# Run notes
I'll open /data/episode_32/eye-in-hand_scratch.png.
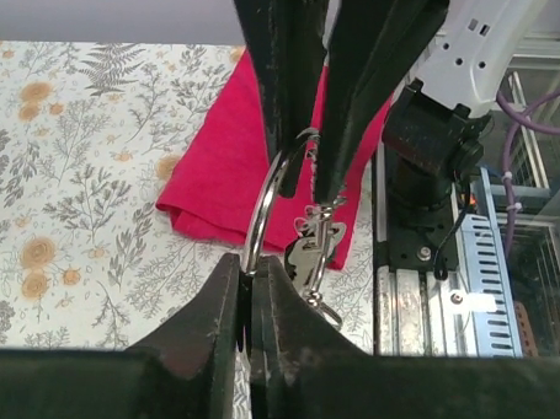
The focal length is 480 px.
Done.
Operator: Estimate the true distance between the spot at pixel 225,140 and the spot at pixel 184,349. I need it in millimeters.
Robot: 521 millimetres
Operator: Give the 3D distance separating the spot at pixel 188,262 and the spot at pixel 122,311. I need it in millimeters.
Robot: 84 millimetres
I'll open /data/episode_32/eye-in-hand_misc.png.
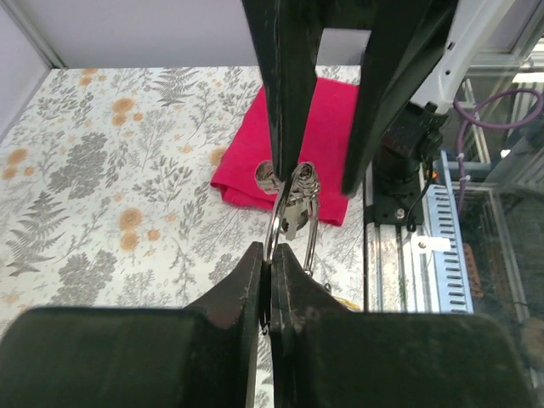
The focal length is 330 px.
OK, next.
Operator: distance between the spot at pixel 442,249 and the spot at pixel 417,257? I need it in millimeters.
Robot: 38 millimetres
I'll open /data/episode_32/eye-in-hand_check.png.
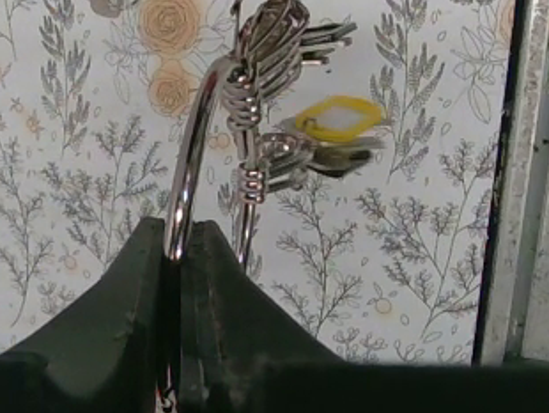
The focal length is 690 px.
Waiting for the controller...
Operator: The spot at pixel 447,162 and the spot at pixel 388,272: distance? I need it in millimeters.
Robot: 70 millimetres
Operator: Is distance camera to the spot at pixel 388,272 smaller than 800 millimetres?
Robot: yes
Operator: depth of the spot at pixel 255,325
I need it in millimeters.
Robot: 88 millimetres
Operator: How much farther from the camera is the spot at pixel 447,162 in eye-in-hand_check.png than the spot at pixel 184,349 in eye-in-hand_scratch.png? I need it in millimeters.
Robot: 296 millimetres
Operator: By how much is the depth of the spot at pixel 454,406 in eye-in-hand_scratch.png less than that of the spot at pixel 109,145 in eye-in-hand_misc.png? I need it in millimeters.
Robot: 589 millimetres
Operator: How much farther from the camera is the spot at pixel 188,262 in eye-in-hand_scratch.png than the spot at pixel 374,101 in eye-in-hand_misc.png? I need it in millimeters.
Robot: 401 millimetres
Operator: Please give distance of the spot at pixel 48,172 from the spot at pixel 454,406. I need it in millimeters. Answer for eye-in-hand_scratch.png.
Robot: 634 millimetres
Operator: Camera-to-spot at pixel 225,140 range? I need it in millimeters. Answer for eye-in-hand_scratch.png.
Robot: 582 millimetres
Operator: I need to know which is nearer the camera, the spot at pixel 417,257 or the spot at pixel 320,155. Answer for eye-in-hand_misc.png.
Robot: the spot at pixel 417,257
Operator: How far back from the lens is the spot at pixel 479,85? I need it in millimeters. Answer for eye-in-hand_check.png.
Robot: 355 millimetres
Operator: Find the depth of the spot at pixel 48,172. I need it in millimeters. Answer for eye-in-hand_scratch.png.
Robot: 586 millimetres
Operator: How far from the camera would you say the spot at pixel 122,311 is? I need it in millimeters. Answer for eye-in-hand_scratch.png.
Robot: 480 millimetres
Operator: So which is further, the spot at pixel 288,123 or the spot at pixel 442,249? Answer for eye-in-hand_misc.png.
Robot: the spot at pixel 442,249
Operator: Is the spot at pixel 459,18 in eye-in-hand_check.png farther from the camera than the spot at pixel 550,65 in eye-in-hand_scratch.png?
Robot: no
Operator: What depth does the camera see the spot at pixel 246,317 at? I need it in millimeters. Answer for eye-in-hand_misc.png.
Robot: 68 millimetres
